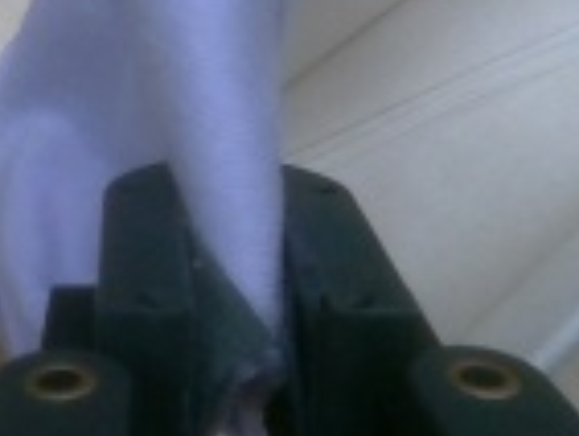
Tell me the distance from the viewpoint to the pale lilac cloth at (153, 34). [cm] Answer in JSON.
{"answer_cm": 9.5}

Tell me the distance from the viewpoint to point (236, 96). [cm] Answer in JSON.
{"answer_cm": 9.4}

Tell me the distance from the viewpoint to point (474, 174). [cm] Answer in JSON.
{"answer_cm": 28.4}

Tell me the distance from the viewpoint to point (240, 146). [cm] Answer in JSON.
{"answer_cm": 9.2}

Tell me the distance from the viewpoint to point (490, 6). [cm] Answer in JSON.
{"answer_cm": 31.0}

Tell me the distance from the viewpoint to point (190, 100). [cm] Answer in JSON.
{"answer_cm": 9.3}

